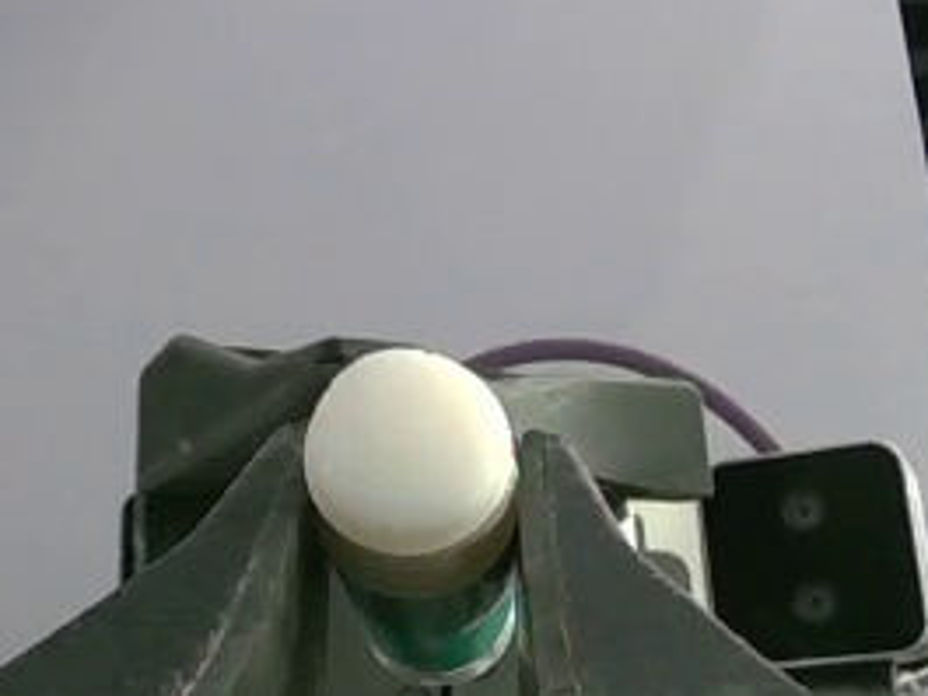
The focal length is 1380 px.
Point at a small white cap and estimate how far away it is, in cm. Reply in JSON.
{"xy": [411, 442], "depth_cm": 12.9}
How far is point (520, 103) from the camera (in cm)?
82.0
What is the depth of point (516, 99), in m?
0.82
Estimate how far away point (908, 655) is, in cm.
26.4
